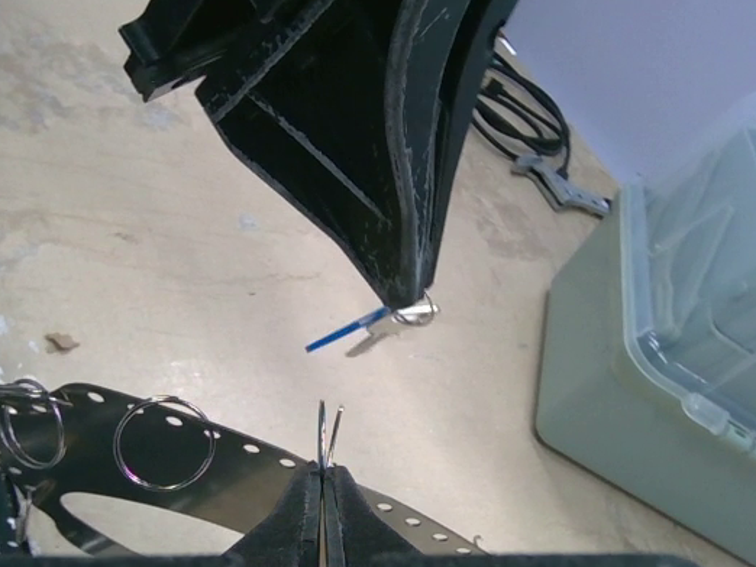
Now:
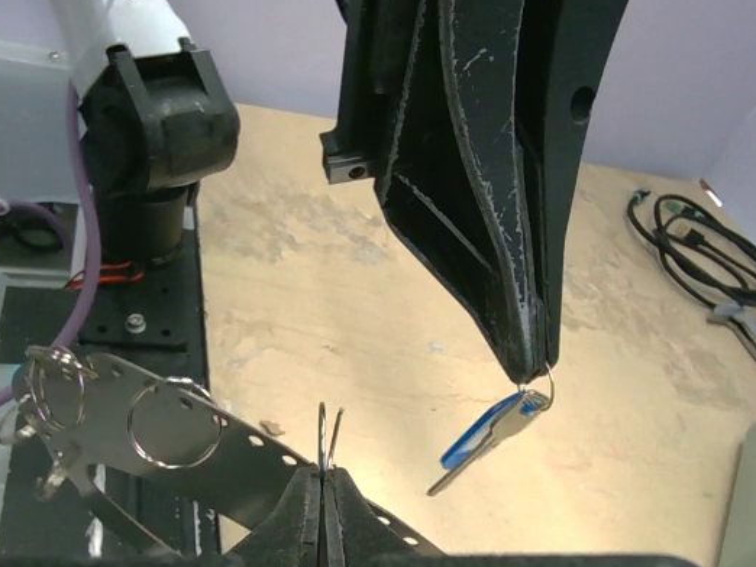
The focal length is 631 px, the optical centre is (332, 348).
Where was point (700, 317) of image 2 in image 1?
[504, 169]
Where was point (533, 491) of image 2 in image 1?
[365, 367]
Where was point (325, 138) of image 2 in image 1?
moved
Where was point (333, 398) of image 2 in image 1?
[137, 296]
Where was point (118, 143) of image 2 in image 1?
moved
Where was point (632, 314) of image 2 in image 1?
hidden
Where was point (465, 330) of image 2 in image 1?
[277, 200]
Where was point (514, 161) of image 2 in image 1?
moved
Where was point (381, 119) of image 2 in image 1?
moved
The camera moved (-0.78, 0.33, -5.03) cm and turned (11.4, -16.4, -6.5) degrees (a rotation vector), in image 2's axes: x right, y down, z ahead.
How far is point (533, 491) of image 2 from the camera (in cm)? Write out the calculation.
In image 1: (365, 367)
Lens distortion: small
Without the rotation = (365, 367) rotated by (-11.4, 16.4, 6.5) degrees = (548, 516)
Disparity in y = 516 − 491 = 25 px
Pixels from centre = 516 − 348 = 168 px
Depth = (focal length × move down − pixels from centre × move ahead) / disparity = (631 × 0.33 − 168 × (-5.03)) / 25 = (208.23 − (-845.04)) / 25 = 1053.27 / 25 = 42.1 cm
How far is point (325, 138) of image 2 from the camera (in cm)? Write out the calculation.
In image 1: it moved, so can't triangulate
Depth ≈ 22.0 cm
